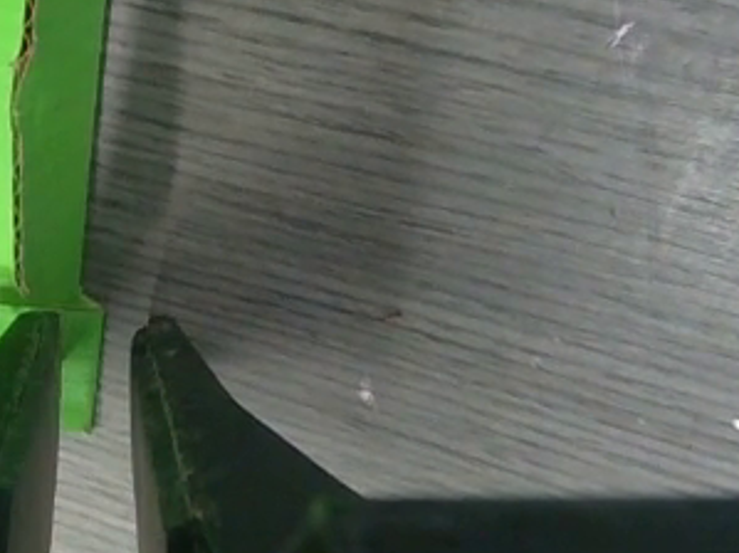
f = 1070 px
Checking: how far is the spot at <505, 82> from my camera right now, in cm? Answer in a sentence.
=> It's 12.8 cm away.
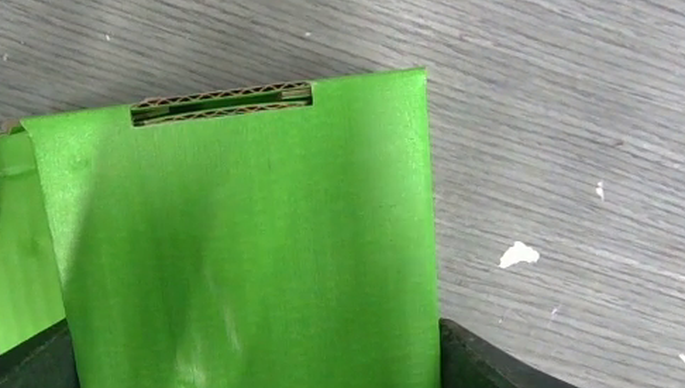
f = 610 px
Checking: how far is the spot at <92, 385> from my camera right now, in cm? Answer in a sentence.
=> It's 11.0 cm away.
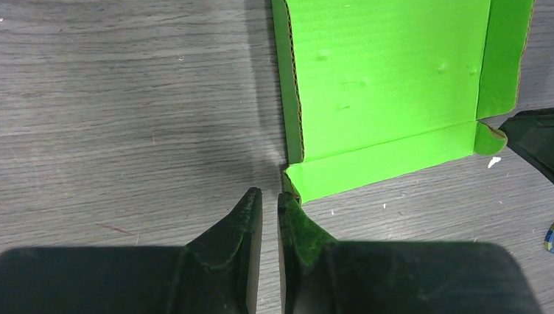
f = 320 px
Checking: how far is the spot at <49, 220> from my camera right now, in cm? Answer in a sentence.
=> It's 13.1 cm away.
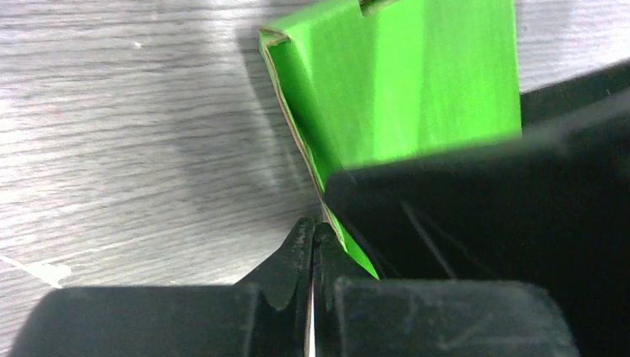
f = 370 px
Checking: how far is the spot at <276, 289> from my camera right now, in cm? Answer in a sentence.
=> It's 7.8 cm away.
